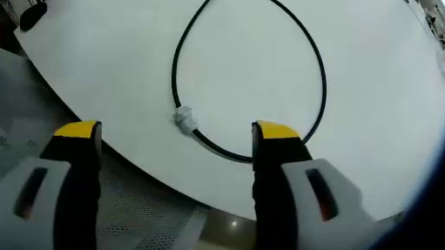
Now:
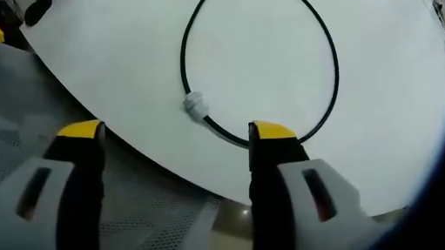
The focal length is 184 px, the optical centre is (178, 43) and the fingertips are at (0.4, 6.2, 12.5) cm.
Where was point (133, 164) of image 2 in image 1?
[122, 172]
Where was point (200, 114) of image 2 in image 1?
[189, 127]
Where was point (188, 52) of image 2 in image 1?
[180, 67]
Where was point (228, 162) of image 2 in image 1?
[217, 174]
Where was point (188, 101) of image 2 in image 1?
[178, 114]
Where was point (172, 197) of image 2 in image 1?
[160, 206]
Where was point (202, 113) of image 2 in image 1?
[191, 126]
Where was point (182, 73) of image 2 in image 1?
[173, 88]
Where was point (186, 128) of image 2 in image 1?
[175, 140]
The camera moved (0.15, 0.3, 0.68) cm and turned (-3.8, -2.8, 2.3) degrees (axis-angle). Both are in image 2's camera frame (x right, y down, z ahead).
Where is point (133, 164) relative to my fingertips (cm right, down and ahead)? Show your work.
Same point in image 1: (122, 172)
Lens distortion: too large to triangulate
Depth ~ 17.4 cm
Right of the camera ~ -5.2 cm
Down from the camera ~ 13.9 cm
From the fingertips = (right, down, depth) - fingertips = (-5.2, 13.9, 17.4) - (0.4, 6.2, 12.5) = (-5.6, 7.7, 4.9) cm
Would closing now pinch that exact spot? no
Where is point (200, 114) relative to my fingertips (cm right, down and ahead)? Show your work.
Same point in image 1: (189, 127)
Lens distortion: small
Corrected for the turn = (189, 127) rotated by (3.8, 2.8, -2.3) degrees = (201, 112)
Parallax in y = 112 - 114 = -2 px, too small to triangulate
Depth ~ 19.0 cm
Right of the camera ~ 2.4 cm
Down from the camera ~ 7.8 cm
From the fingertips = (right, down, depth) - fingertips = (2.4, 7.8, 19.0) - (0.4, 6.2, 12.5) = (2.0, 1.6, 6.5) cm
Would closing now pinch that exact spot? no
